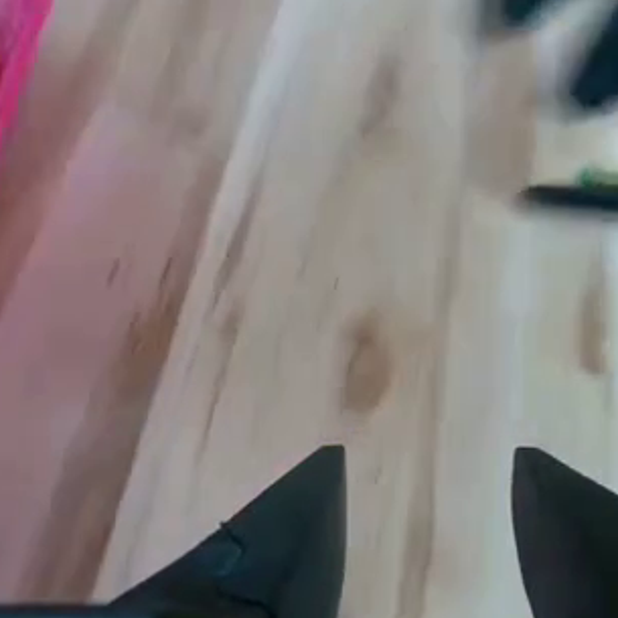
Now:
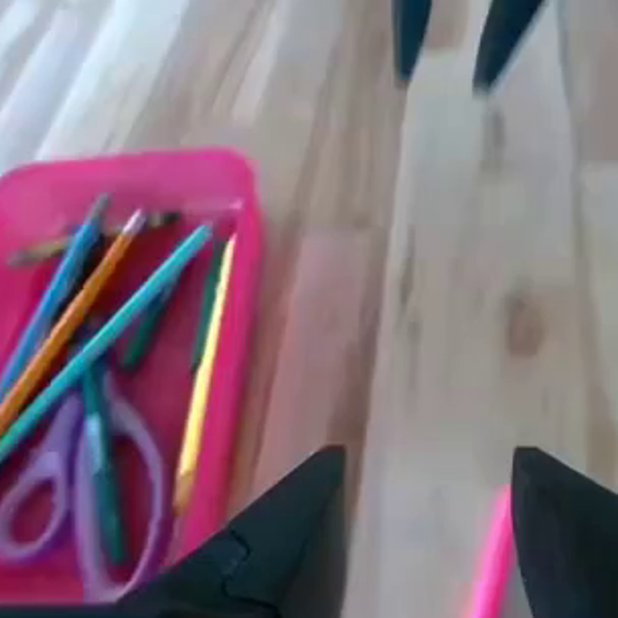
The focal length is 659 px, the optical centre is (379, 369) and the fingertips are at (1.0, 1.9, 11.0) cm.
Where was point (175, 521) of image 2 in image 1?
out of view
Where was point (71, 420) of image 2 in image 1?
out of view
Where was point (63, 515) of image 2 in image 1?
out of view
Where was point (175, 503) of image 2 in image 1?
out of view
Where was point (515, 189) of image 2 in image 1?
[392, 177]
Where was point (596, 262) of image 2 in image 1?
[455, 316]
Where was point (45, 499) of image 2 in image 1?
out of view
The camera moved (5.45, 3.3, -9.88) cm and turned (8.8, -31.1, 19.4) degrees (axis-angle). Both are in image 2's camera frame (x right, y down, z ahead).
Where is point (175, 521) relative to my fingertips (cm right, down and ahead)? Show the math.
In image 1: out of view, so can't triangulate
Depth by eye ~ 26.2 cm
Right of the camera = (x - centre x) * depth / focal length = (175 - 379) * 26.2 / 659 = -8.1 cm
Down from the camera = (y - centre y) * depth / focal length = (521 - 369) * 26.2 / 659 = 6.0 cm
From the fingertips = (right, down, depth) - fingertips = (-8.1, 6.0, 26.2) - (1.0, 1.9, 11.0) = (-9.1, 4.1, 15.2) cm
Between the fingers? no
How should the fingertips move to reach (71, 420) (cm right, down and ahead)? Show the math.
In image 1: out of view, so can't triangulate
Depth by eye ~ 29.1 cm
Right of the camera = (x - centre x) * depth / focal length = (71 - 379) * 29.1 / 659 = -13.6 cm
Down from the camera = (y - centre y) * depth / focal length = (420 - 369) * 29.1 / 659 = 2.3 cm
From the fingertips = (right, down, depth) - fingertips = (-13.6, 2.3, 29.1) - (1.0, 1.9, 11.0) = (-14.6, 0.4, 18.1) cm
Between the fingers? no
